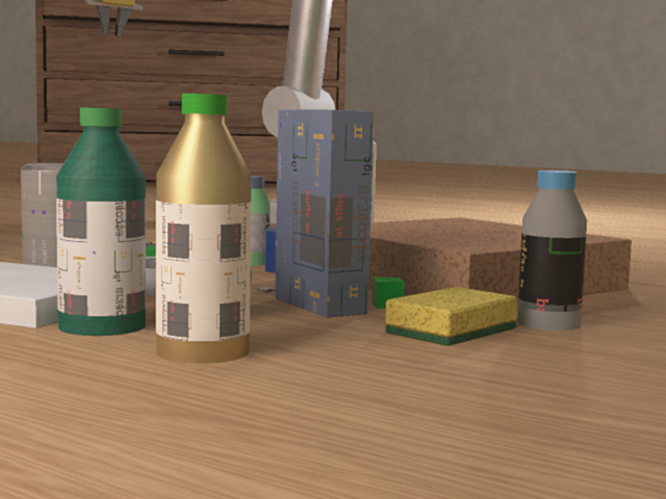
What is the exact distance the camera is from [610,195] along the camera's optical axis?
2295mm

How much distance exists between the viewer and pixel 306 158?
2.676ft

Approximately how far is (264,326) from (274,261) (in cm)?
26.9

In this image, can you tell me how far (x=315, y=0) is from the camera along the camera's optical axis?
1424mm

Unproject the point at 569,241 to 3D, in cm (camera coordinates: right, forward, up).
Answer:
(18.5, 76.4, 0.6)

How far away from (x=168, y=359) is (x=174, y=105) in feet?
5.76

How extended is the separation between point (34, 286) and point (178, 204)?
0.22 metres

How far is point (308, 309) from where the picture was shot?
2.705 ft

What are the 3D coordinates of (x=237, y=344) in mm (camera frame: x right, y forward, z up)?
(-64, 652, -64)

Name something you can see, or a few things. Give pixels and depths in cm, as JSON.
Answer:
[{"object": "box", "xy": [324, 210], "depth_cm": 79.4}, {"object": "block", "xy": [386, 290], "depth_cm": 84.3}, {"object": "sponge", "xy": [451, 315], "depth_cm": 70.6}, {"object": "bottle", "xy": [203, 240], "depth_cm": 63.0}]

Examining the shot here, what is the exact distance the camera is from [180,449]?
0.47 m

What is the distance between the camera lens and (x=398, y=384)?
1.978 feet

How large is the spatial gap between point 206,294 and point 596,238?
1.593ft

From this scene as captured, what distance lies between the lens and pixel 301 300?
0.83 m

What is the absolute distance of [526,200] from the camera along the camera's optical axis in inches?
82.88

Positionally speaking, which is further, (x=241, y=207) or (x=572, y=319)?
(x=572, y=319)

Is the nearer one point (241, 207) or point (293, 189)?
point (241, 207)

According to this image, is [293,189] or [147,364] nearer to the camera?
[147,364]
